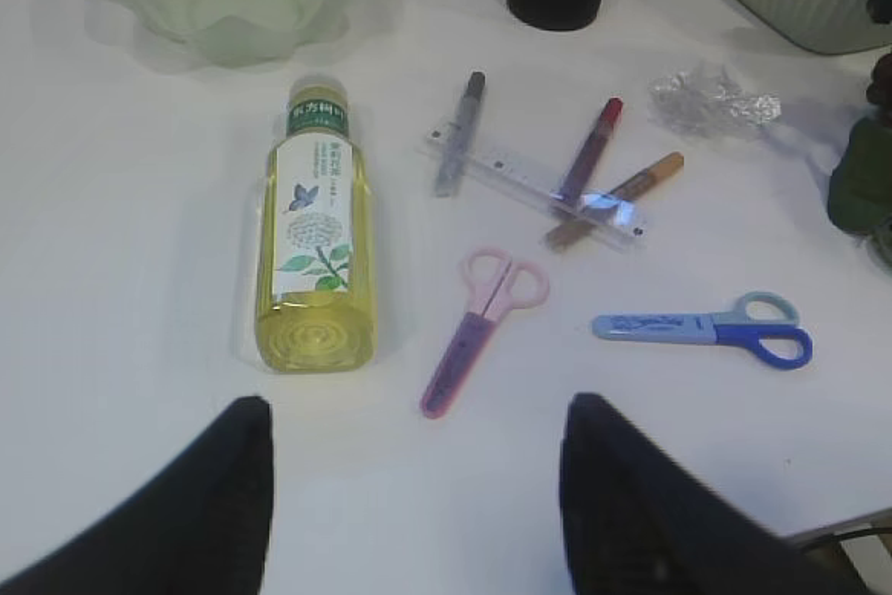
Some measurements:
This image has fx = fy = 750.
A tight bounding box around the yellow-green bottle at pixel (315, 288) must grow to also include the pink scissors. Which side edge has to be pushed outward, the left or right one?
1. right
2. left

1

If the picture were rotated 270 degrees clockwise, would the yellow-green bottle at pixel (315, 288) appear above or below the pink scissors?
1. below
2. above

1

